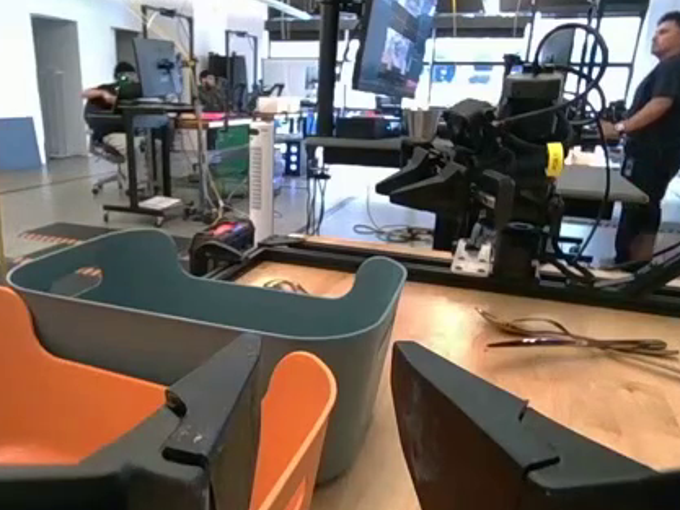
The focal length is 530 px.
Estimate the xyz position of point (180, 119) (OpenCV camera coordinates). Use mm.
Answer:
(-1396, -1178, 4523)

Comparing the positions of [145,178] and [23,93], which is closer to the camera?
[145,178]

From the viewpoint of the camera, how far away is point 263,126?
3537 millimetres

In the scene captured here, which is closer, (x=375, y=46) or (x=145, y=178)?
(x=375, y=46)

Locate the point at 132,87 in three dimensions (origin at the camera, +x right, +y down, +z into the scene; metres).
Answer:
(-1.597, -1.294, 3.965)

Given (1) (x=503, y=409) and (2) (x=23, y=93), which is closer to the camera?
(1) (x=503, y=409)

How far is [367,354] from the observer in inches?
12.57

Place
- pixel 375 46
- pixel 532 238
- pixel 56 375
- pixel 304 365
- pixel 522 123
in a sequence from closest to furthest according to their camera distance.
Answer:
pixel 304 365 < pixel 56 375 < pixel 522 123 < pixel 532 238 < pixel 375 46

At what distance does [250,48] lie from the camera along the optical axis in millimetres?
5154

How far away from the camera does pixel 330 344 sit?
295mm

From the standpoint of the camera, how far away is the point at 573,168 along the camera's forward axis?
1543 millimetres

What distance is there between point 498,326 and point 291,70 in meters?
4.91

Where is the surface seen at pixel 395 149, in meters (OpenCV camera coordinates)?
(0.130, -0.255, 1.304)

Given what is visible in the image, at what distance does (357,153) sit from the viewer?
1349 mm

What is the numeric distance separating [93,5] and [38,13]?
0.58 m

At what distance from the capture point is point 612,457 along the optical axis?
63mm

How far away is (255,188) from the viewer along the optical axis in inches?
143.29

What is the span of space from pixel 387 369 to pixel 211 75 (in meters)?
4.98

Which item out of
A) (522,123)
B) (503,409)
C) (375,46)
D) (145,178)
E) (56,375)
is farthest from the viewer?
(145,178)

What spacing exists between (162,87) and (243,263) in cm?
386.4

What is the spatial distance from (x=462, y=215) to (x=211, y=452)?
558 mm

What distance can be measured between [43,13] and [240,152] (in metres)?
2.87

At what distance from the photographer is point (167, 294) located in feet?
1.67
